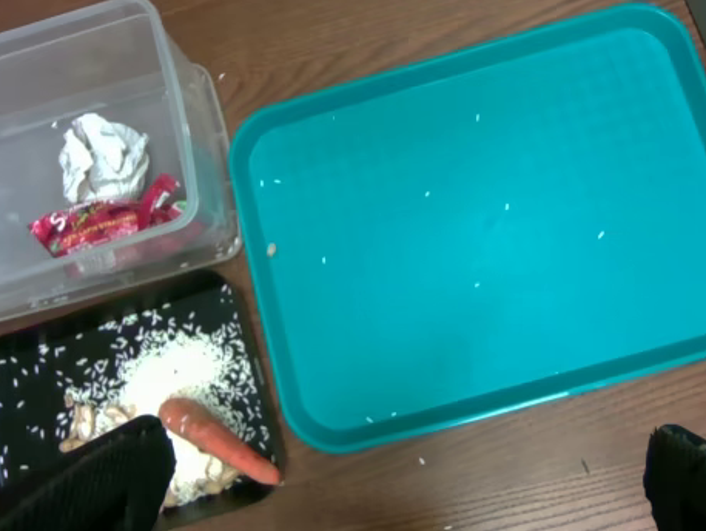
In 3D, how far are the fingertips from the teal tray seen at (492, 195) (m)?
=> 0.354
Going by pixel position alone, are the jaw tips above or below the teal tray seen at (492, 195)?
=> below
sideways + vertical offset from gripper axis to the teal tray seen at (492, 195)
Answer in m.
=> right by 0.070, down by 0.062
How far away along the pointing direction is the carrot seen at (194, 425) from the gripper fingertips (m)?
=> 0.225
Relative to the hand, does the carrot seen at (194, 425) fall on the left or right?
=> left
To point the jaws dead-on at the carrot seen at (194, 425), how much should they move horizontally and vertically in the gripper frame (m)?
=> left by 0.169, down by 0.211
